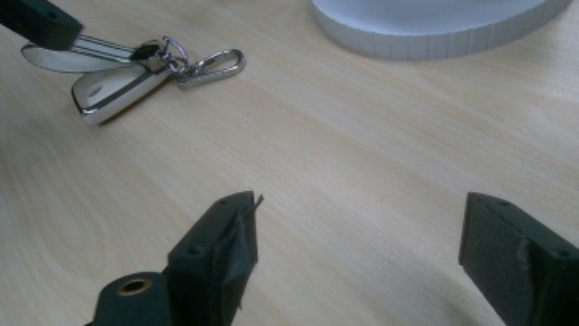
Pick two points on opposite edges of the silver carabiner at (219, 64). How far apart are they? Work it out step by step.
True size ≈ 4.5 cm
Opposite edges: (177, 79), (244, 57)
Size in pixels = √((244 - 177)² + (79 - 57)²) = 71 px
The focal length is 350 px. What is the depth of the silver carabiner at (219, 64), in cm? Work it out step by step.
Distance from the camera = focal length × true size / size in pixels = 350 × 4.5 / 71 = 22.2 cm
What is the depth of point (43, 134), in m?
0.234
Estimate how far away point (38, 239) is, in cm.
18.6
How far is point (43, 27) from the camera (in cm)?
18.2
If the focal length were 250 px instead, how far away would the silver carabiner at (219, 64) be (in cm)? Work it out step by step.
Distance from the camera = focal length × true size / size in pixels = 250 × 4.5 / 71 = 15.8 cm
